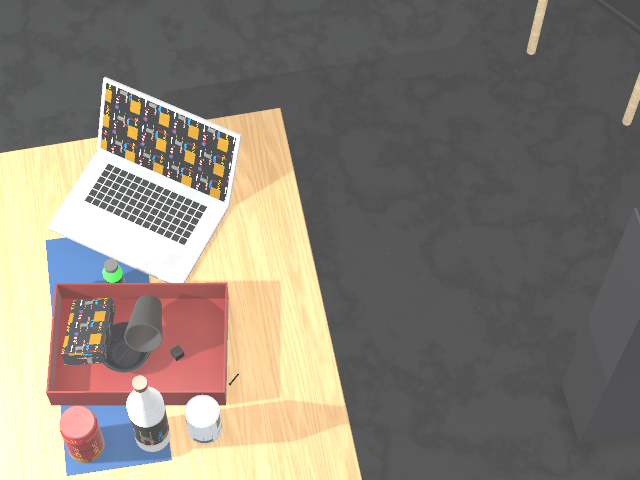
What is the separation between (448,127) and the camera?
4.58 m

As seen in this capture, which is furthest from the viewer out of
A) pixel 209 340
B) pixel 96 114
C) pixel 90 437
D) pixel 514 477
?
pixel 96 114

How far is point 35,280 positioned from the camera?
339.2 cm

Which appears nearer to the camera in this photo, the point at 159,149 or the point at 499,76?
the point at 159,149

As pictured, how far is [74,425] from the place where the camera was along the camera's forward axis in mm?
3073

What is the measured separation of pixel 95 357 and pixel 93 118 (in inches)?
60.46

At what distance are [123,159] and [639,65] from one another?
191.0 centimetres

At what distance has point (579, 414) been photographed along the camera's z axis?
13.291 ft

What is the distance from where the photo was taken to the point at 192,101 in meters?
4.61

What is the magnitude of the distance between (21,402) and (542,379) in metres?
1.59

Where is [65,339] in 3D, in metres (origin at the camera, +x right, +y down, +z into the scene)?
(-0.548, 0.214, 3.222)

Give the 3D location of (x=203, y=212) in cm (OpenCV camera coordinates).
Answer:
(-27.0, -6.4, 346.4)

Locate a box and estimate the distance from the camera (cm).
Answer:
[88,331], 323.3 cm

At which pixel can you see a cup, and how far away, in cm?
[145,325], 329.4 cm

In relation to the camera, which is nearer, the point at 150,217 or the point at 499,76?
the point at 150,217

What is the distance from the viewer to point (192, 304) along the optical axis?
3.36 m

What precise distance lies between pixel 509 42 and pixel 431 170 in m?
0.54

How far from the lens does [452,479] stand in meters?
4.06

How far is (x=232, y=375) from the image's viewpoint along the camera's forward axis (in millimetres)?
3290
